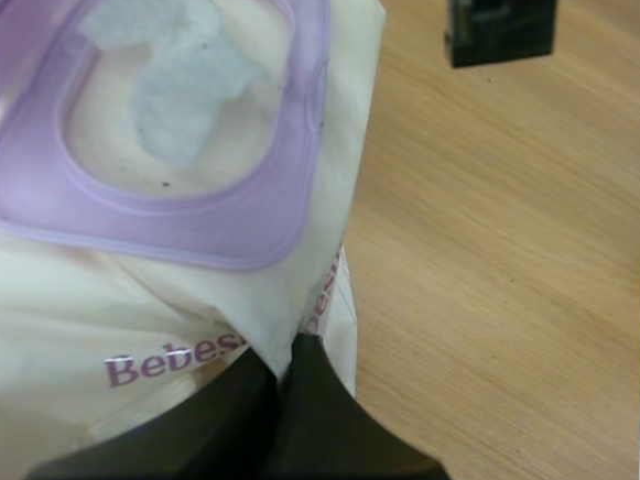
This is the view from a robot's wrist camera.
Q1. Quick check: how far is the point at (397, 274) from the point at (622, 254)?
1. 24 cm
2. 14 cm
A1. 2

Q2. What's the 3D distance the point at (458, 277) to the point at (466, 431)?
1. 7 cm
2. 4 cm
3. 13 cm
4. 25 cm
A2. 1

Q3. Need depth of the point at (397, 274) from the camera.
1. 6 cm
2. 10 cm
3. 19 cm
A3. 3

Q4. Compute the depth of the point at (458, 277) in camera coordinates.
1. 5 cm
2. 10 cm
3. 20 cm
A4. 3

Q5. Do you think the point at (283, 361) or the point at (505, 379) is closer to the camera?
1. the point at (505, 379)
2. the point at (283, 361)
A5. 2

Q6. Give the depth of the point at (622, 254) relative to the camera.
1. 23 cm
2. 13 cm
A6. 1

